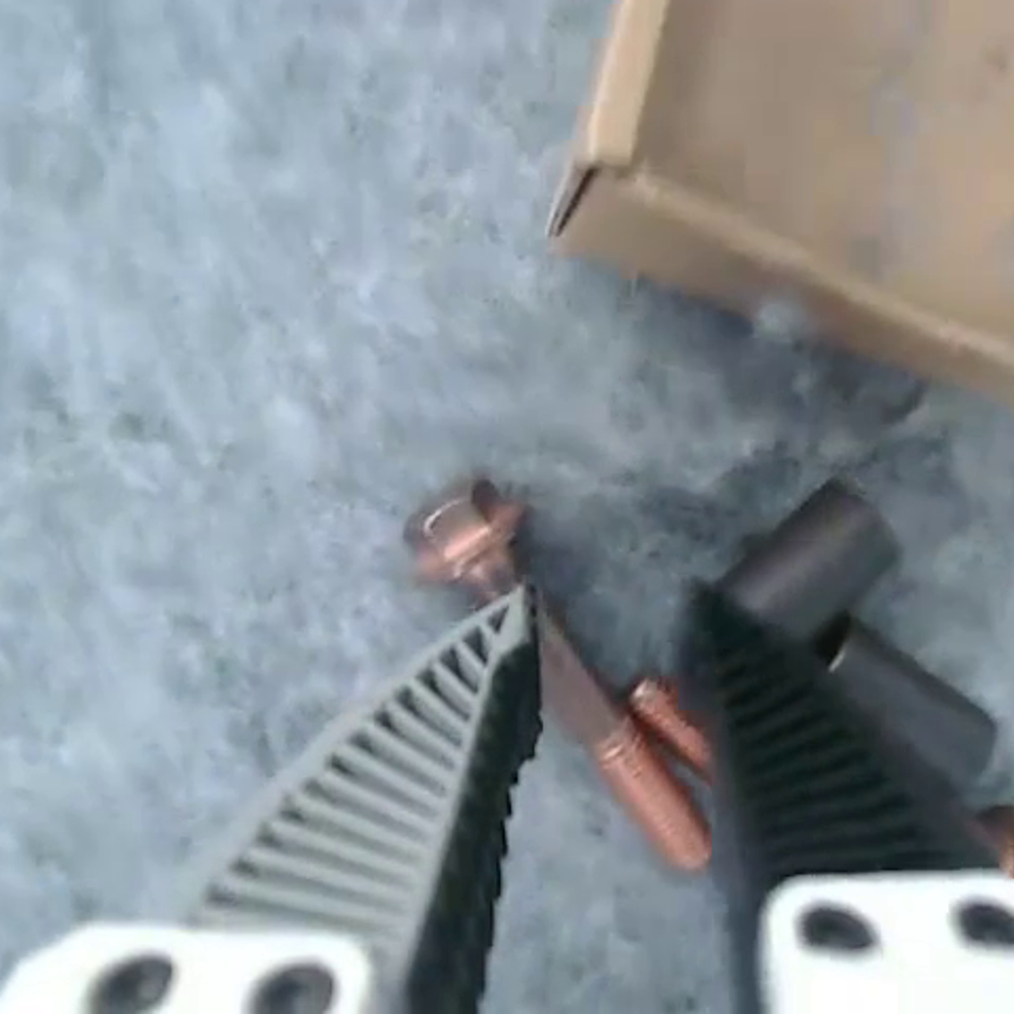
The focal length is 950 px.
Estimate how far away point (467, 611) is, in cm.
14.7
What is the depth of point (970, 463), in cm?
16.1
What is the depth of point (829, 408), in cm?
15.7
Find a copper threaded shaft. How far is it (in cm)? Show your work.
Pixel: (651, 793)
Opposite edges: (608, 738), (704, 864)
Apparent size = √((704 - 608)² + (864 - 738)²) = 158 px
Actual size ≈ 2.6 cm
Depth = focal length × actual size / apparent size = 950 × 2.6 / 158 = 15.6 cm
